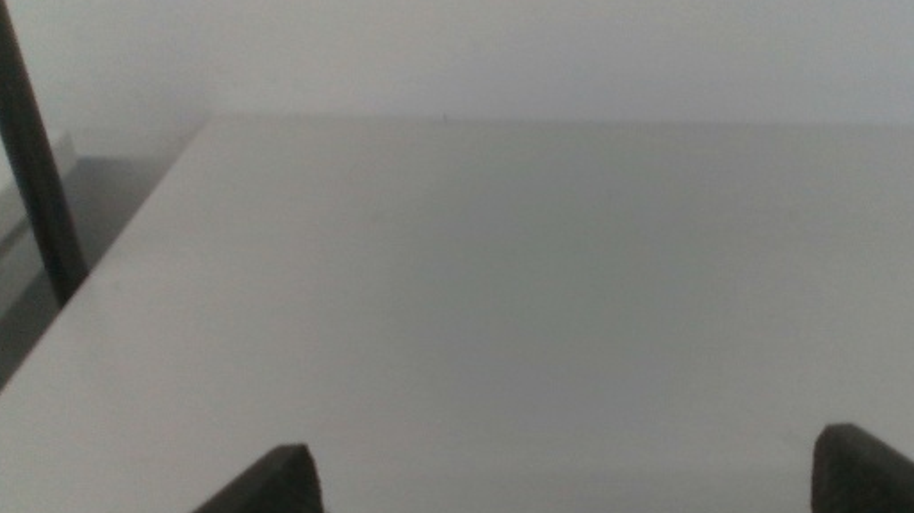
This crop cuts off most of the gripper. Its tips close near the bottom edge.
what's the forward distance to the dark pole at x=22, y=136 from the fingertips along the approach axis -> 12.2 inches
State the lateral offset of the dark pole at x=22, y=136 with respect to the gripper tips. -> 10.6 inches left
